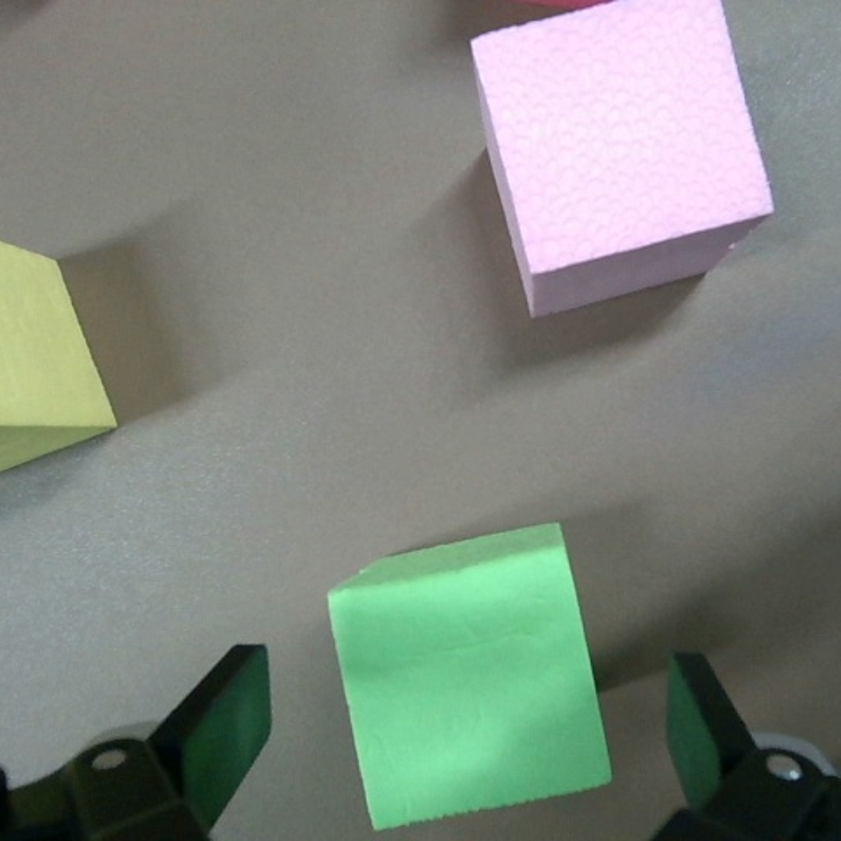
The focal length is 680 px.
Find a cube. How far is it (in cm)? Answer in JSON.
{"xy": [25, 395], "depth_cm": 19.0}
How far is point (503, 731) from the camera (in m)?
0.163
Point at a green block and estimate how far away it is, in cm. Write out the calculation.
Pixel: (468, 684)
Opposite edges: (346, 701), (585, 653)
Apparent size = √((585 - 346)² + (701 - 653)²) = 244 px
Real size ≈ 5.9 cm
Depth = focal length · real size / apparent size = 680 · 5.9 / 244 = 16.4 cm
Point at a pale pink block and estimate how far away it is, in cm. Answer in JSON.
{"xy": [624, 149], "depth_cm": 16.0}
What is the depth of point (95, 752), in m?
0.104
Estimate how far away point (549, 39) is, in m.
0.161
